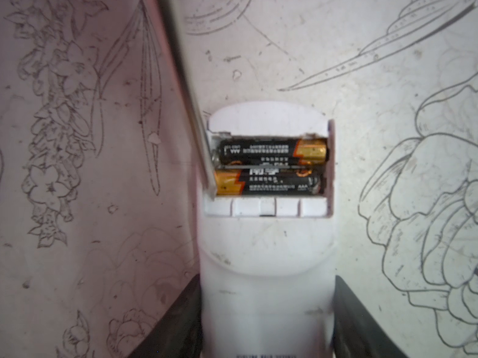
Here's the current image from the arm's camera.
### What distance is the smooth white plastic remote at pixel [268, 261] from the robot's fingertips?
Approximately 26 millimeters

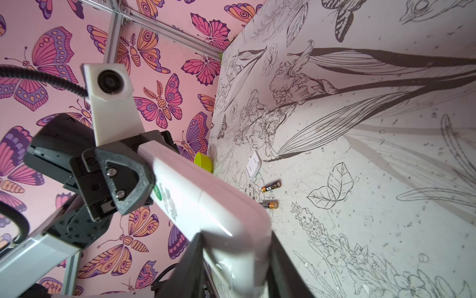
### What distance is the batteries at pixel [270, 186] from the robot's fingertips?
Approximately 209 millimeters

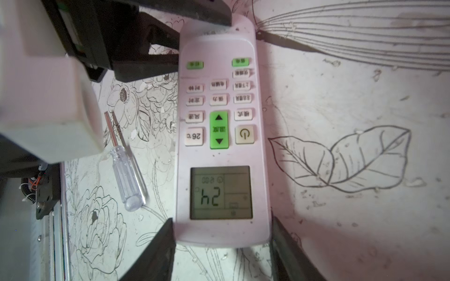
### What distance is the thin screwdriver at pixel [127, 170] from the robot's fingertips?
Approximately 130 millimeters

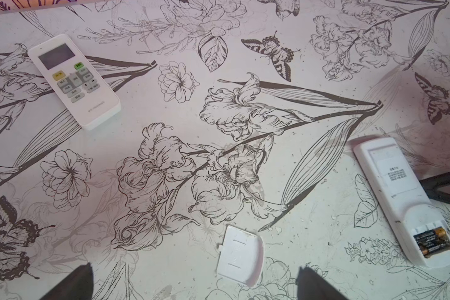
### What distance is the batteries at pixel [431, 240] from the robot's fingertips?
Approximately 304 millimeters

